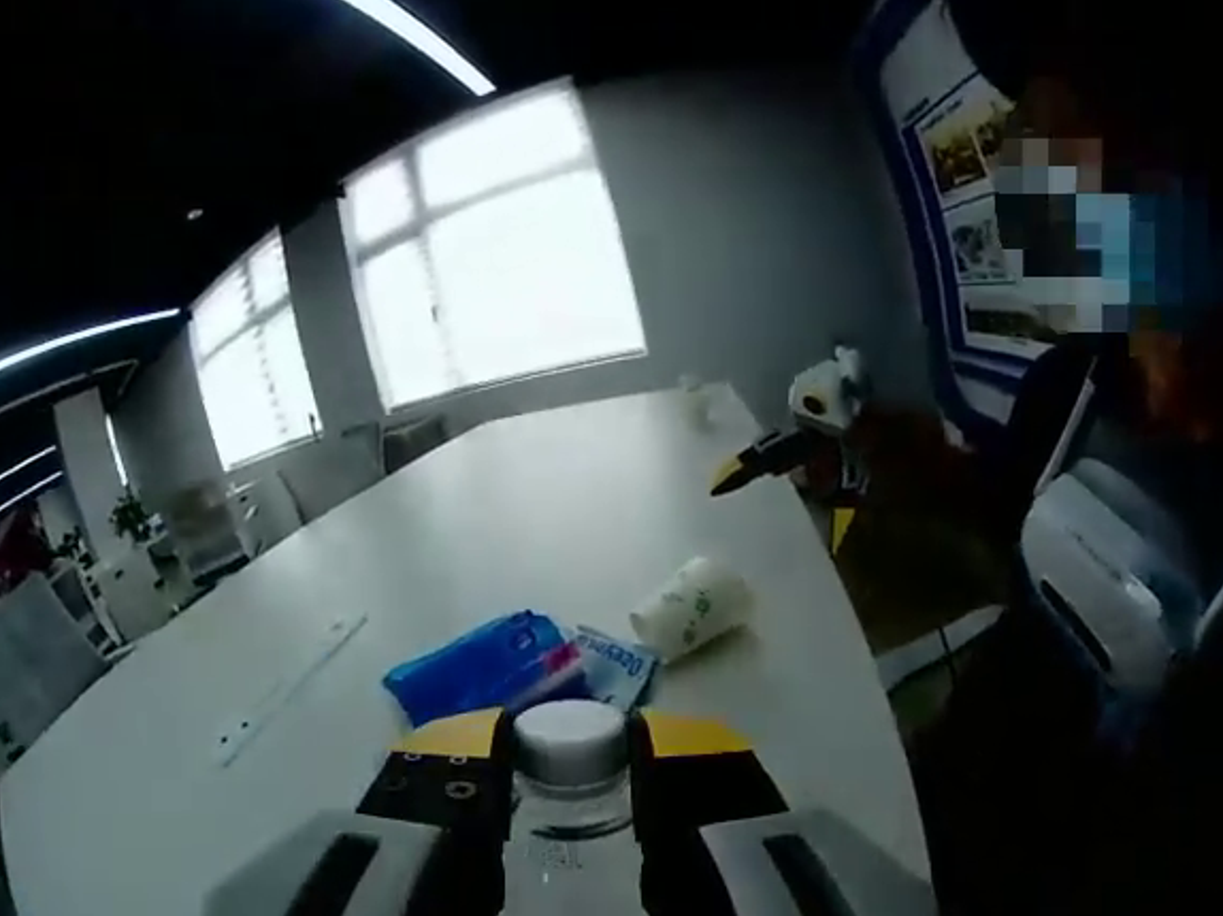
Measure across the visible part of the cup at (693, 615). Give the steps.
Actual size ≈ 6.0 cm
Opposite edges: (673, 577), (707, 642)
Size in pixels = √((707 − 673)² + (642 − 577)²) = 73 px
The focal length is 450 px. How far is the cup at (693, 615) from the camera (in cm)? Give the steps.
Distance = focal length × actual size ÷ size in pixels = 450 × 6.0 ÷ 73 = 37.0 cm
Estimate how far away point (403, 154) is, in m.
2.063
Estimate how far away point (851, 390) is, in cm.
36.7
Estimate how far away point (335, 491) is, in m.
1.509
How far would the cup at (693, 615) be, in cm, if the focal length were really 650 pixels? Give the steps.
Distance = focal length × actual size ÷ size in pixels = 650 × 6.0 ÷ 73 = 53.4 cm
